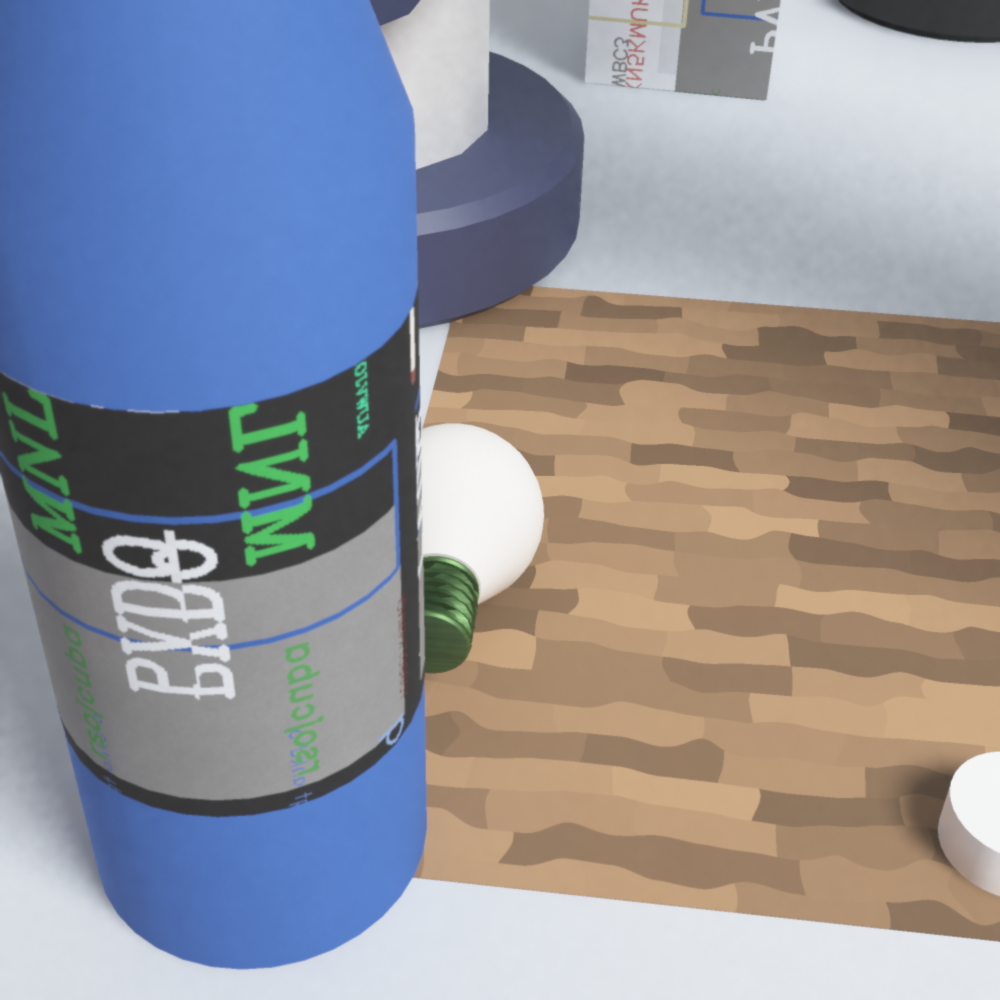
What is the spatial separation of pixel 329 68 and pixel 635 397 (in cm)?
22.3

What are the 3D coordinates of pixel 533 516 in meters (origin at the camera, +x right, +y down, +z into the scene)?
(0.007, 0.003, 0.303)

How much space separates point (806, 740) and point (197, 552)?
0.482ft

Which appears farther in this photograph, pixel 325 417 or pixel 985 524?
pixel 985 524

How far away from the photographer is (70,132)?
15.8 cm

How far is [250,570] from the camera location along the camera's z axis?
0.634 feet

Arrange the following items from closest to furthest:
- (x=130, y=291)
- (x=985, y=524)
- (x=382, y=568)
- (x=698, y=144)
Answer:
1. (x=130, y=291)
2. (x=382, y=568)
3. (x=985, y=524)
4. (x=698, y=144)

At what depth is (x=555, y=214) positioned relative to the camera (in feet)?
1.349

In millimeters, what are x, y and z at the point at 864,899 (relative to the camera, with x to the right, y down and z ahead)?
(65, 71, 262)

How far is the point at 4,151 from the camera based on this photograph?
6.35 inches

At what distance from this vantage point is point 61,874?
0.862ft

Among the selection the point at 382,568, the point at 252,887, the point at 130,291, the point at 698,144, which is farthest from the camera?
the point at 698,144

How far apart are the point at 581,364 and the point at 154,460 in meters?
0.224

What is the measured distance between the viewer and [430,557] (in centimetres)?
28.9

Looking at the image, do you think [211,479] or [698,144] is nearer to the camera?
[211,479]

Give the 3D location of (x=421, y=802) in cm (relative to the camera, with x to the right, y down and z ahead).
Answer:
(-1.4, 5.3, 25.8)

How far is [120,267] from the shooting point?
0.536 ft

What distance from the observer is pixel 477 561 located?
0.292 metres

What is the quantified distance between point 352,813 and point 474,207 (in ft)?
0.657

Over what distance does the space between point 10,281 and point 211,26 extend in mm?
38

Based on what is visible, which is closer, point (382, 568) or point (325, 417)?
point (325, 417)

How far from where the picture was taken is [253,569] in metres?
0.193

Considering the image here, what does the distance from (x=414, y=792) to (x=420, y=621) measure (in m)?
0.036
